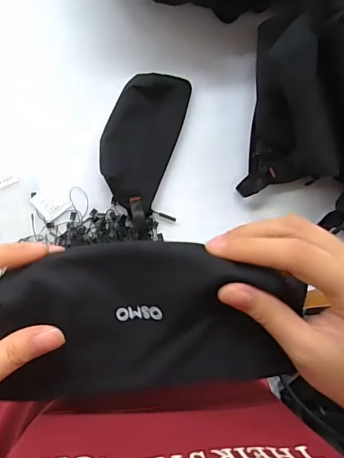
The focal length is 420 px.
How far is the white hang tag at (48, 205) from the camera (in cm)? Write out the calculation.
Edges: (31, 204), (71, 204)
Physical size ≈ 5.4 cm
Size in the image = 71 - 31 = 40 px
Distance = focal length * physical size / size in the image = 420 * 5.4 / 40 = 56.7 cm
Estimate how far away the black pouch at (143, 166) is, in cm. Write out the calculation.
Edges: (183, 78), (136, 239)
Physical size ≈ 22.2 cm
Size in the image = sqrt((183 - 136)^2 + (239 - 78)^2) = 168 px
Distance = focal length * physical size / size in the image = 420 * 22.2 / 168 = 55.5 cm
